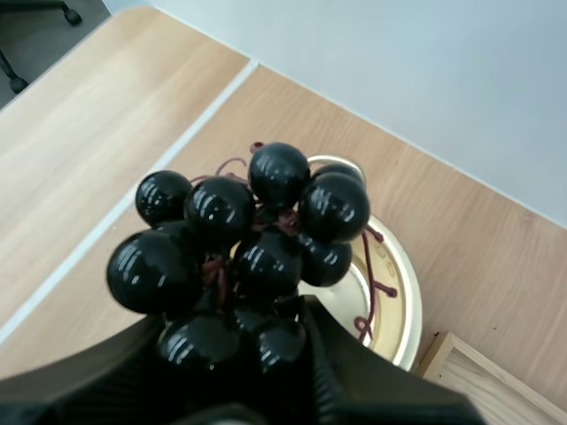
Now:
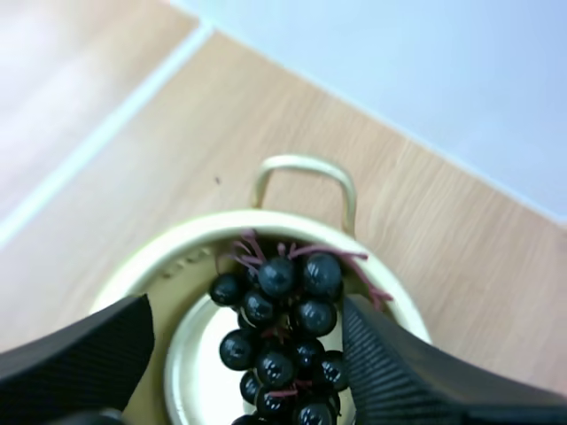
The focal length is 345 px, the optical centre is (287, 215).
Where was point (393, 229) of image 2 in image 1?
[396, 211]
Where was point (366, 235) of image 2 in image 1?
[376, 215]
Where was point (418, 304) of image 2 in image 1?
[414, 263]
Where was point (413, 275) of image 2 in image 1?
[410, 243]
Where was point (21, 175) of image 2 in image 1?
[121, 174]
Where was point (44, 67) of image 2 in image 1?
[133, 95]
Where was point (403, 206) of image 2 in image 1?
[403, 194]
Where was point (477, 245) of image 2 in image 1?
[459, 222]
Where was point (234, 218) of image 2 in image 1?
hidden
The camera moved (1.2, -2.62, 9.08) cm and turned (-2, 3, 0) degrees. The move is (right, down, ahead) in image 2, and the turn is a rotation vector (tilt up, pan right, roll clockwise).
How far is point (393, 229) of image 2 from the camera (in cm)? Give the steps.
Match in image 1: (396, 211)
Lens distortion: small
Without the rotation = (396, 211) rotated by (2, -3, 0) degrees = (377, 199)
Shift in y = 199 − 229 = -30 px
Pixels from centre = 199 − 215 = -16 px
Depth = (focal length × move down − pixels from centre × move ahead) ÷ shift = (345 × (-2.62) − (-16) × 9.08) ÷ (-30) = (-903.9 − (-145.28)) ÷ (-30) = -758.62 ÷ (-30) = 25.3 cm
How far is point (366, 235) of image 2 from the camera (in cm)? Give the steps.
Match in image 1: (376, 215)
Lens distortion: small
Without the rotation = (376, 215) rotated by (2, -3, 0) degrees = (357, 203)
Shift in y = 203 − 235 = -32 px
Pixels from centre = 203 − 215 = -12 px
Depth = (focal length × move down − pixels from centre × move ahead) ÷ shift = (345 × (-2.62) − (-12) × 9.08) ÷ (-32) = (-903.9 − (-108.96)) ÷ (-32) = -794.94 ÷ (-32) = 24.8 cm
